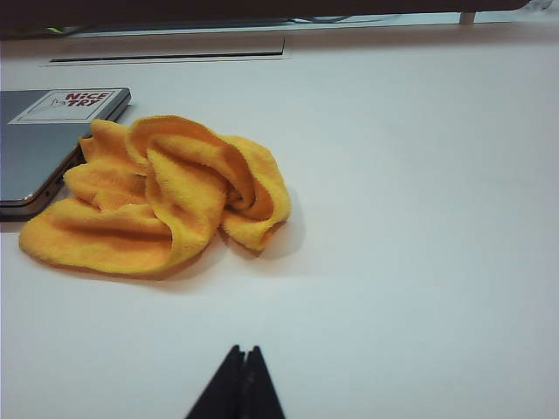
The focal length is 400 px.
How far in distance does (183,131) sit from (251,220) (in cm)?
8.7

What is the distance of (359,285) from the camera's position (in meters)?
0.253

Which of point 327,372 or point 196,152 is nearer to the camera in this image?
point 327,372

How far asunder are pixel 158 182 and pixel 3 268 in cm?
12.2

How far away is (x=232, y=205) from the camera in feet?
0.972

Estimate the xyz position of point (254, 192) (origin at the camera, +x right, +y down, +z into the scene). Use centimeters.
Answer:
(-2.2, -1.1, 28.6)

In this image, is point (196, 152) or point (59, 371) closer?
point (59, 371)

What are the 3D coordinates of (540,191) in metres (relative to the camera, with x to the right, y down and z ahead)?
(0.205, -0.013, 0.319)

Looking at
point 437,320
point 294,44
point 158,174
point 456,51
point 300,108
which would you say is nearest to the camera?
point 437,320

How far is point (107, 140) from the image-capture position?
0.338 meters

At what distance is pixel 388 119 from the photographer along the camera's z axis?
0.426 meters

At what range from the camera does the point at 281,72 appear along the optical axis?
0.546m

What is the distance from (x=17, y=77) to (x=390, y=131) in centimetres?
54.3

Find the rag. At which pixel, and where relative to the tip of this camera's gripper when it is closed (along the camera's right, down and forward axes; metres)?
(162, 196), offset (-0.081, -0.045, 0.195)

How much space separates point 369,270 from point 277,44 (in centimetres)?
49.4

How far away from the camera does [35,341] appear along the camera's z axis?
232mm

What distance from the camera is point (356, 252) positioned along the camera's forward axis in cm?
27.6

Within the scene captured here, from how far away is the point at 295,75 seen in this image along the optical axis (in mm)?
538
